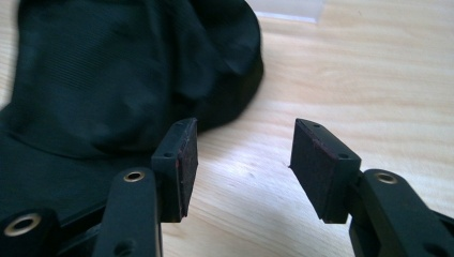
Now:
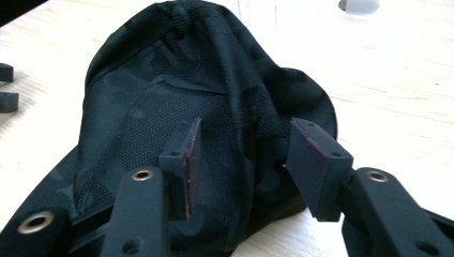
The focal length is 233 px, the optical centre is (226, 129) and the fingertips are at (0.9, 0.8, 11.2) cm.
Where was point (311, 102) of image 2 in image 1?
[233, 11]
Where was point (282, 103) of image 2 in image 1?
[204, 13]
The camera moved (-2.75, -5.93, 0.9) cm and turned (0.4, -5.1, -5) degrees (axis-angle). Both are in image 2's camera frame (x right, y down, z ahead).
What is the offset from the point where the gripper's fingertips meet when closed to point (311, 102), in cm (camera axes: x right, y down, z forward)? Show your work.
In image 1: (233, 11)
Lens distortion: small
Corrected for the turn = (233, 11) rotated by (-0.4, 5.1, 5) degrees = (264, 14)
Parallax in y = 14 − 102 = -88 px
Pixels from centre = 14 − 129 = -115 px
Depth = (focal length × move down − pixels from centre × move ahead) / parallax = (233 × (-5.93) − (-115) × 0.9) / (-88) = (-1381.69 − (-103.5)) / (-88) = -1278.19 / (-88) = 14.5 cm
Right of the camera = (x − centre x) × depth / focal length = (311 − 226) × 14.5 / 233 = 5.3 cm
Down from the camera = (y − centre y) × depth / focal length = (102 − 129) × 14.5 / 233 = -1.7 cm
From the fingertips = (right, down, depth) − fingertips = (5.3, -1.7, 14.5) − (0.9, 0.8, 11.2) = (4.4, -2.5, 3.3) cm
Would closing now pinch that exact spot? no
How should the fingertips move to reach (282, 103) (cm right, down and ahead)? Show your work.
In image 1: (204, 13)
Lens distortion: small
Corrected for the turn = (204, 13) rotated by (-0.4, 5.1, 5) degrees = (235, 15)
Parallax in y = 15 − 103 = -88 px
Pixels from centre = 15 − 129 = -114 px
Depth = (focal length × move down − pixels from centre × move ahead) / parallax = (233 × (-5.93) − (-114) × 0.9) / (-88) = (-1381.69 − (-102.6)) / (-88) = -1279.09 / (-88) = 14.5 cm
Right of the camera = (x − centre x) × depth / focal length = (282 − 226) × 14.5 / 233 = 3.5 cm
Down from the camera = (y − centre y) × depth / focal length = (103 − 129) × 14.5 / 233 = -1.6 cm
From the fingertips = (right, down, depth) − fingertips = (3.5, -1.6, 14.5) − (0.9, 0.8, 11.2) = (2.6, -2.4, 3.3) cm
Would closing now pinch that exact spot? no
